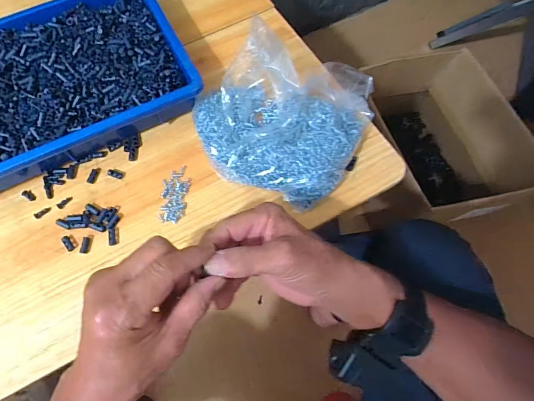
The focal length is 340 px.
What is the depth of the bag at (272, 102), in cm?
41.1
